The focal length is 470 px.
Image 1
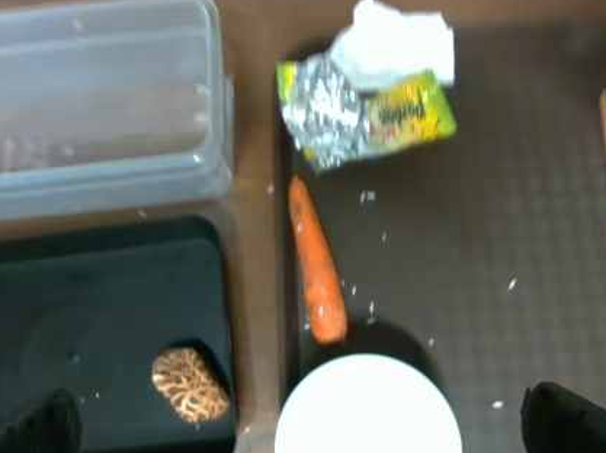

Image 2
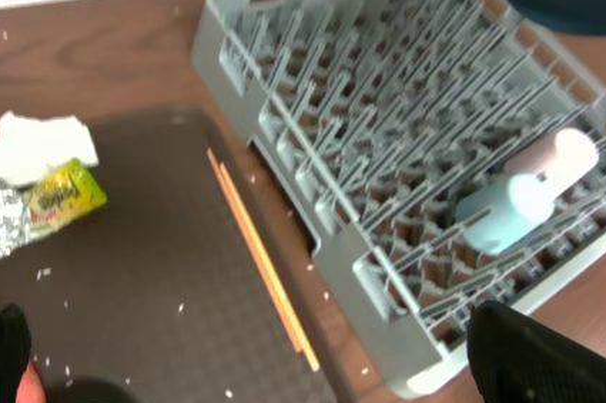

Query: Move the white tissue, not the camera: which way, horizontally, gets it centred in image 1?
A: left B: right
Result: A
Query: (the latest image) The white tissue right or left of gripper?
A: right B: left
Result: B
